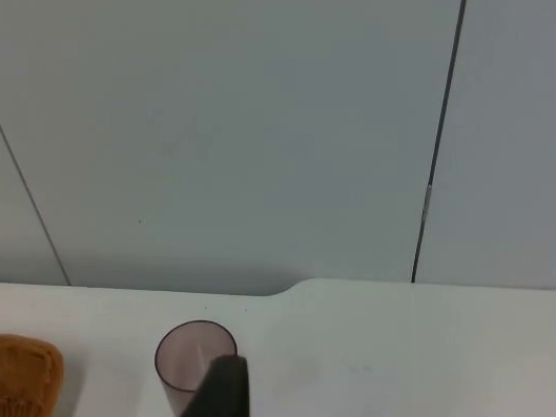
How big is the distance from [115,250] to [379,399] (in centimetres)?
33.2

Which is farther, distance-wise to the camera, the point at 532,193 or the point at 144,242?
the point at 144,242

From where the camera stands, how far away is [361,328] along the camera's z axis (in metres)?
0.67

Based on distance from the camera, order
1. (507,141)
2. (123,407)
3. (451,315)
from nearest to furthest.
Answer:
(507,141) → (123,407) → (451,315)

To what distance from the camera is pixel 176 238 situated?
0.70 m

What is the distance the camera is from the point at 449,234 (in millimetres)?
650

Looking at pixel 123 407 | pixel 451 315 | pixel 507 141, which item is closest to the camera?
pixel 507 141

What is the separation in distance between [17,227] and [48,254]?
0.166 ft

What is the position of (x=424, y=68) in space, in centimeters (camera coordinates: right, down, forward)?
(11.5, -11.0, 51.4)

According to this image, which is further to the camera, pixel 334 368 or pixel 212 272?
pixel 212 272

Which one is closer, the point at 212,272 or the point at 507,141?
the point at 507,141

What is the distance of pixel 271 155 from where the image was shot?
1.955 ft

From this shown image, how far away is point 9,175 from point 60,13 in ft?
0.69

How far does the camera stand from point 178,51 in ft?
1.72

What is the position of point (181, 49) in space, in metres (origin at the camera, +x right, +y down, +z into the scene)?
(-0.078, -0.129, 0.524)

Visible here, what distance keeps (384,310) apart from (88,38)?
39.9cm

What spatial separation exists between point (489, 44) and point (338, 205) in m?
0.21

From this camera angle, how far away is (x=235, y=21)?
19.68 inches

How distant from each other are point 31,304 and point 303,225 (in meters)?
0.32

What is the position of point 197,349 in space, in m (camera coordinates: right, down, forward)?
(-0.073, 0.127, 0.571)

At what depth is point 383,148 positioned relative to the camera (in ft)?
1.89

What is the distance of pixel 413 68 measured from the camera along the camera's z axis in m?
0.52

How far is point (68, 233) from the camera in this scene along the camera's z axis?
709 millimetres
